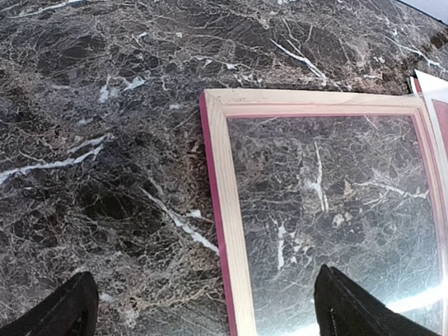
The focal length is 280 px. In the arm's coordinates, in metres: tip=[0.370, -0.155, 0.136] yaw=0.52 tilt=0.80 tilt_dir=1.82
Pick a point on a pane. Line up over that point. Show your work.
Pane: at (333, 187)
Spot straight below the gripper: (165, 261)
Error right in the picture: about 0.163 m
Error up in the picture: about 0.060 m
Picture right, in the arm's axes = (cos(yaw), sin(yaw)) = (cos(0.52), sin(0.52)) = (0.868, 0.497)
Picture up, in the arm's axes = (-sin(yaw), cos(yaw)) = (-0.497, 0.868)
Move = error right * picture right + error up * picture up = 0.163 * (0.868, 0.497) + 0.060 * (-0.497, 0.868) = (0.112, 0.133) m
Goal = tip + move = (0.370, -0.155) + (0.112, 0.133) = (0.482, -0.022) m
Distance to move = sqrt(0.112^2 + 0.133^2) = 0.174 m
Lined up to begin with (within 0.02 m)? 0.174 >= 0.02, so no
